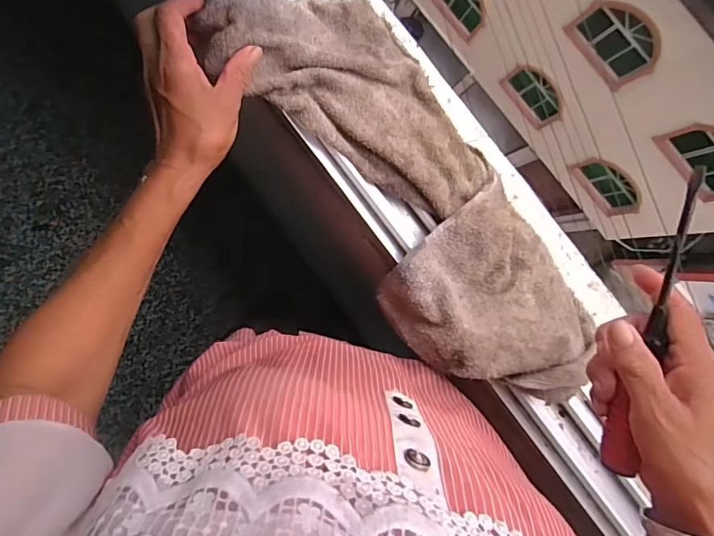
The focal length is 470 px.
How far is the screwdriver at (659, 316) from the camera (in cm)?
32.4
